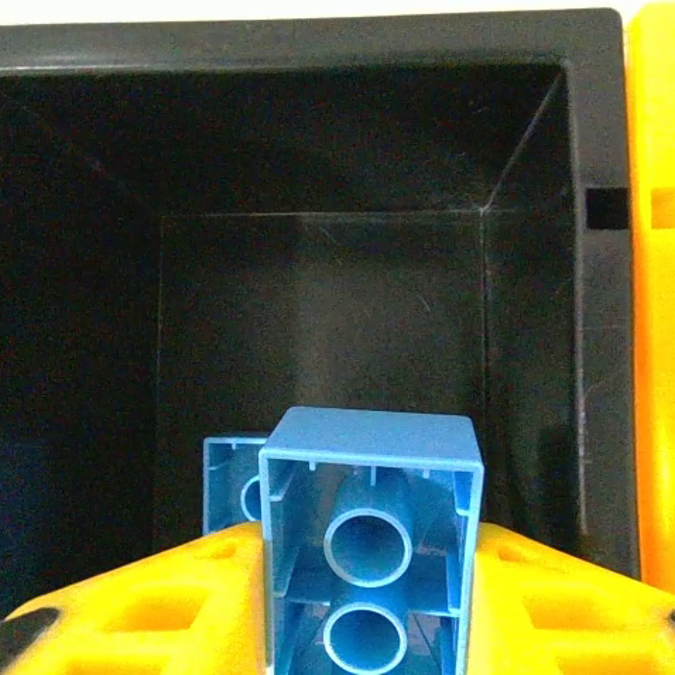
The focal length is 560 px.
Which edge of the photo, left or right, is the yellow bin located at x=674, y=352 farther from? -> left
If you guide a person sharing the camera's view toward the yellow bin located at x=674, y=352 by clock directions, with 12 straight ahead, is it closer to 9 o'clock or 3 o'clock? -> 3 o'clock
